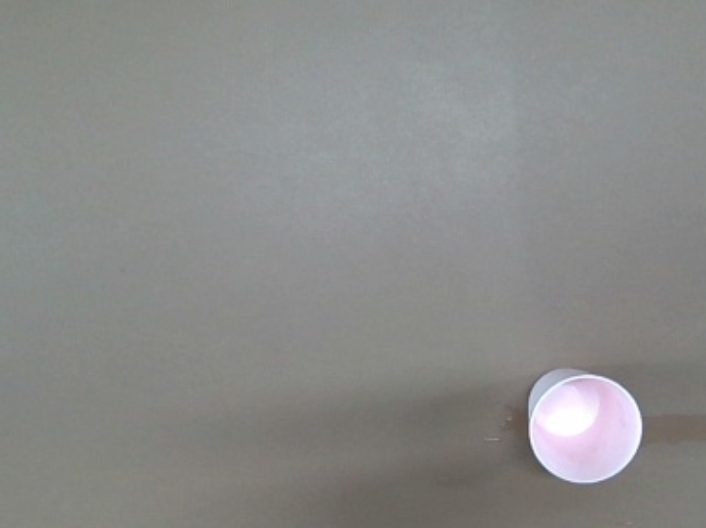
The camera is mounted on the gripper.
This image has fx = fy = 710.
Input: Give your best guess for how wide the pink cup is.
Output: 8.1 centimeters
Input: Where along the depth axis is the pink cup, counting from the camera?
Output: 54.6 centimeters
